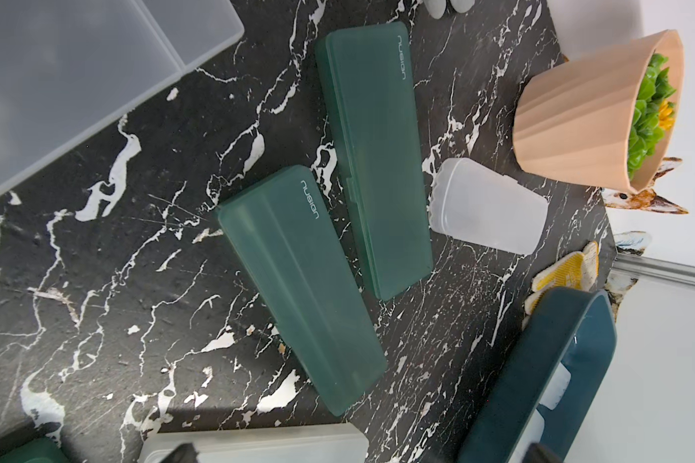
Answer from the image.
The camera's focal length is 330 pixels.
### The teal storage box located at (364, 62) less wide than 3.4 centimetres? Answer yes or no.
no

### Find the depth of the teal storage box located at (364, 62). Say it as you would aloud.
twenty-three centimetres

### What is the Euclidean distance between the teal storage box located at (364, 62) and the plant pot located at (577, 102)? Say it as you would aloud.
twenty-three centimetres

